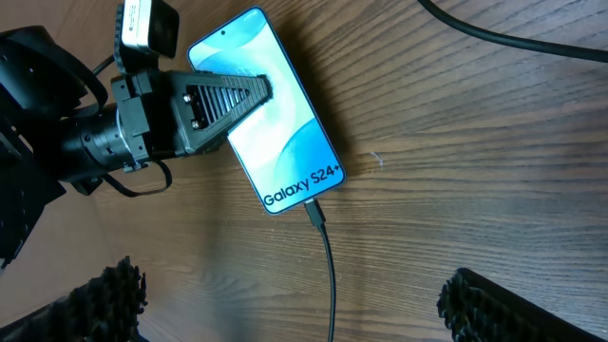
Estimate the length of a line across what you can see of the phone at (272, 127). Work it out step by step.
Physical size ≈ 15.6 cm
Opposite edges: (222, 25), (308, 199)
Size in pixels = √((308 - 222)² + (199 - 25)²) = 194 px
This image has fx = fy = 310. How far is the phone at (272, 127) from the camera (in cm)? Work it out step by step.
Distance from the camera = focal length · physical size / size in pixels = 310 · 15.6 / 194 = 24.9 cm
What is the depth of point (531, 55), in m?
0.178
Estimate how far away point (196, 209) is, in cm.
47.9
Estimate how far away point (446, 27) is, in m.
0.202
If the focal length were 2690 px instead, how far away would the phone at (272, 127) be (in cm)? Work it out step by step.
Distance from the camera = focal length · physical size / size in pixels = 2690 · 15.6 / 194 = 216.3 cm
